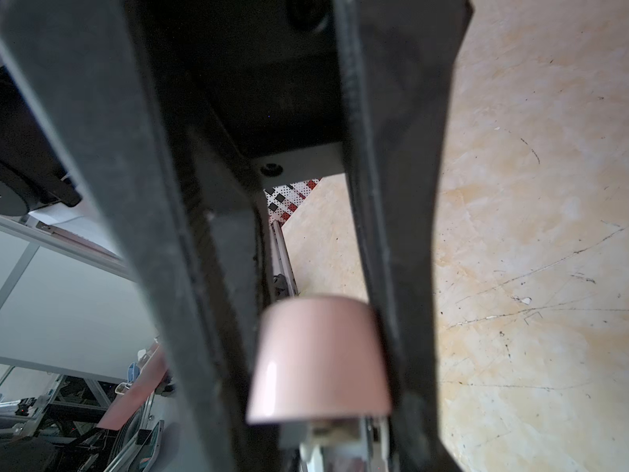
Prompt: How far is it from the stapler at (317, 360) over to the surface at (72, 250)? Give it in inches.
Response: 32.8 in

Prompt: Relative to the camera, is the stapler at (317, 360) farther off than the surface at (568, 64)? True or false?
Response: False

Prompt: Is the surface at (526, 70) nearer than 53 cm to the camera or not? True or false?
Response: True

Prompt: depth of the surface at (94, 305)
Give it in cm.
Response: 75.2 cm

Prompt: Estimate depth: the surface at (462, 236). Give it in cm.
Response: 29.6 cm

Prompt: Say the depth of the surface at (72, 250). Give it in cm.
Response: 66.6 cm

